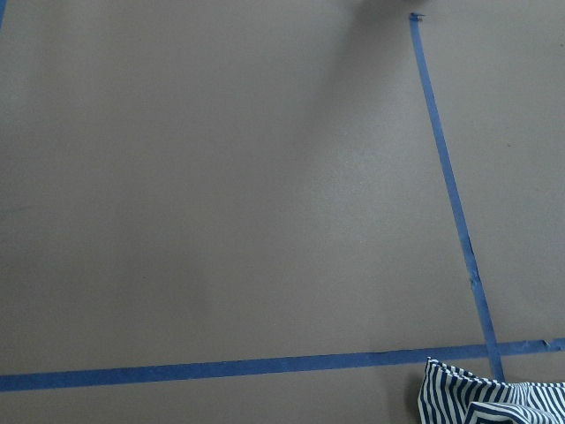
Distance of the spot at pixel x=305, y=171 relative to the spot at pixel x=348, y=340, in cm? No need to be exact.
14 centimetres
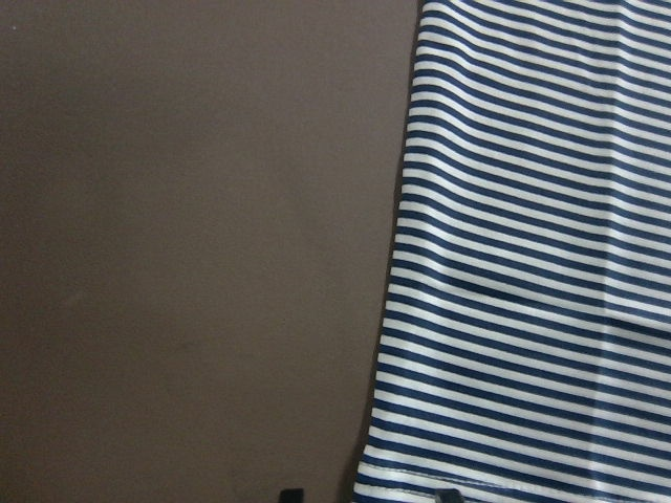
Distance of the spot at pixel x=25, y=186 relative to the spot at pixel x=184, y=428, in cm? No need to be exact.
11 centimetres
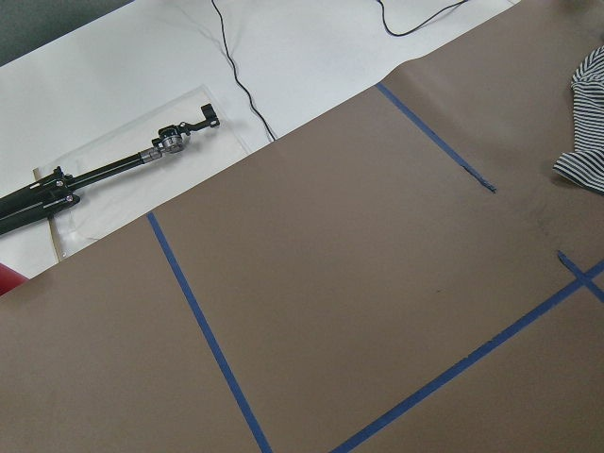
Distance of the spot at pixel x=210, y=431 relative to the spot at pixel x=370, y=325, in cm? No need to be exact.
21 centimetres
